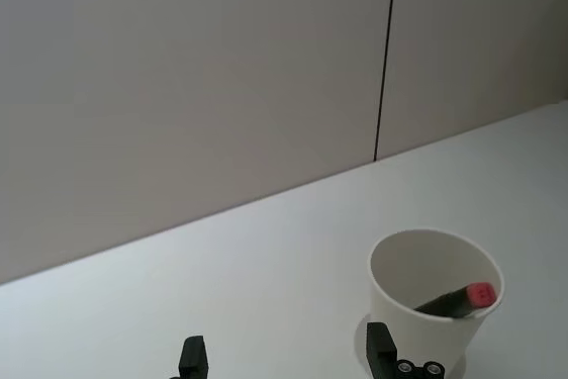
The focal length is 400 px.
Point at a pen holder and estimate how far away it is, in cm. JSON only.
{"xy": [404, 323], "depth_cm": 25.3}
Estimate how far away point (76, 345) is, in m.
0.362
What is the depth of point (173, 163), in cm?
47.0
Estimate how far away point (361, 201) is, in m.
0.531
